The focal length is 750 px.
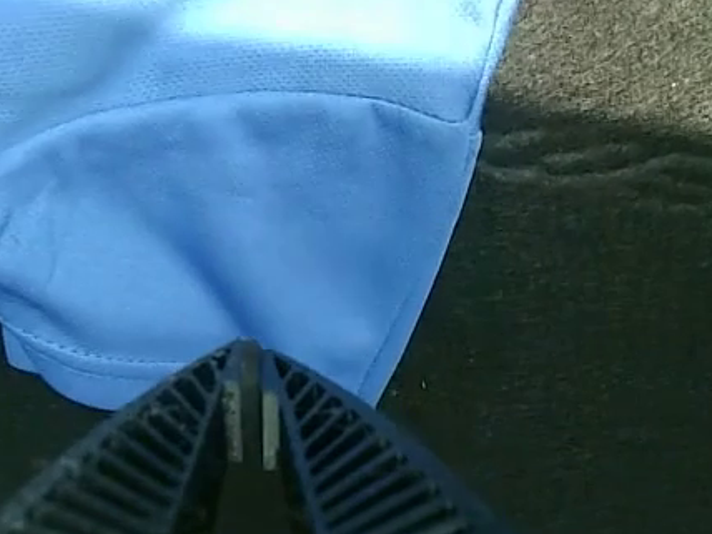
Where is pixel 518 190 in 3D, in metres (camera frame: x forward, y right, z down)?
(0.214, 0.044, -0.021)

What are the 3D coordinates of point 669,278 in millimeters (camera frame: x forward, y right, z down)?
(227, 89, 3)

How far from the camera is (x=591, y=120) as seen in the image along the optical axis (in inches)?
8.20

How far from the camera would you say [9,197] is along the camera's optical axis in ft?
0.591

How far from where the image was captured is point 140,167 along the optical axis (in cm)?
18.0

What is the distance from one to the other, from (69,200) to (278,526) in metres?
0.130

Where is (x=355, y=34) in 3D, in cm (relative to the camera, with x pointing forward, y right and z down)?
(17.2, 0.0, -5.3)

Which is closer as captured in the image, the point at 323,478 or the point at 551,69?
the point at 323,478

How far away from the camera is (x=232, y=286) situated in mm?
191

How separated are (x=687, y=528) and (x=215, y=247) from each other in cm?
18.3

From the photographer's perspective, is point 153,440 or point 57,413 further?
point 57,413

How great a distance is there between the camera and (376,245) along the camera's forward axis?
7.54 inches

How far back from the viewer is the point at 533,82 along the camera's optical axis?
0.203 meters

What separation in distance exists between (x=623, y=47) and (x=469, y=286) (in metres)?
0.075

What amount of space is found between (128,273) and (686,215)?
153 millimetres

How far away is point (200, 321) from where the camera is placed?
194 millimetres

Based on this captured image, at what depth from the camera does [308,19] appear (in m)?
0.170

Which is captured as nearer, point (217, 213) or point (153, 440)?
point (153, 440)

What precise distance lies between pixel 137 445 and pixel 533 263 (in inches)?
5.76

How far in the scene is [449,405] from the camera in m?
0.237

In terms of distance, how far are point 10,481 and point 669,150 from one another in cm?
22.0
